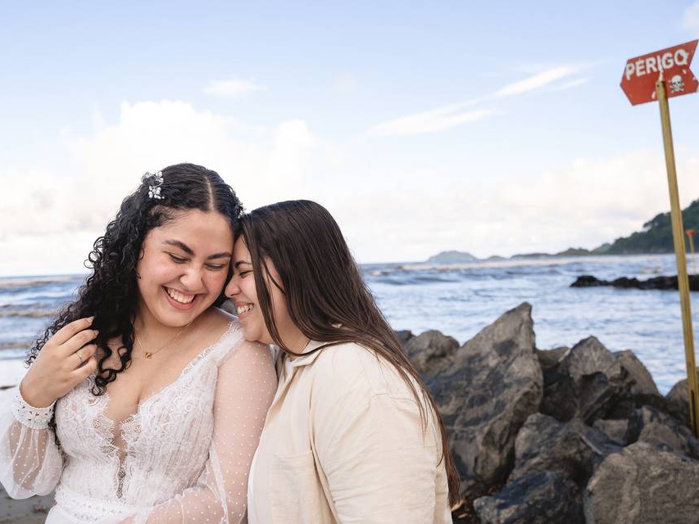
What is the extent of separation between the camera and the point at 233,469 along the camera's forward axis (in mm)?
2069

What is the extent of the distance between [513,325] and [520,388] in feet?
2.53

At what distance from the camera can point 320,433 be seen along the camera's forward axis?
5.83ft

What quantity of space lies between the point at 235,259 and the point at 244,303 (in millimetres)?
153

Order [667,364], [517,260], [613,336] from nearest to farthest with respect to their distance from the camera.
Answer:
[667,364]
[613,336]
[517,260]

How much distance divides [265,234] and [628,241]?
3067 inches

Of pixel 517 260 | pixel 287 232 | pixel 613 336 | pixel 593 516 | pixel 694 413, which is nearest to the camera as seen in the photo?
pixel 287 232

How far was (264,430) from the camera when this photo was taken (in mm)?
2044

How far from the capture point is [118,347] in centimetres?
245

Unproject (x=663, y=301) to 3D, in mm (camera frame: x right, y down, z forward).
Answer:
(8694, 1102, 18244)

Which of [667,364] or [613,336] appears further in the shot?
[613,336]

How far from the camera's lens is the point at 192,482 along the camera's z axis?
2.25m

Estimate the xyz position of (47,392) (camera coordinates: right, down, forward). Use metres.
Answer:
(-1.00, 0.43, 2.23)

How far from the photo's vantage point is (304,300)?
203cm

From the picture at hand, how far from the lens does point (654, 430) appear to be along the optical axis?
4.42 meters

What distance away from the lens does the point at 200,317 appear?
253cm

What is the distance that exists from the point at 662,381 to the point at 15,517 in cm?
690

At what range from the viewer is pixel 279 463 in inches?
74.1

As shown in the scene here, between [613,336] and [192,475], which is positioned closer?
[192,475]

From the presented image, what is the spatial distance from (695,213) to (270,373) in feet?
226

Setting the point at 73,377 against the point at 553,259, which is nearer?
the point at 73,377

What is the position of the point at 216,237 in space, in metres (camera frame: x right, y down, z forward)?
(-0.44, -0.08, 2.22)

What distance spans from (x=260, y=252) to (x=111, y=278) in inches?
25.7
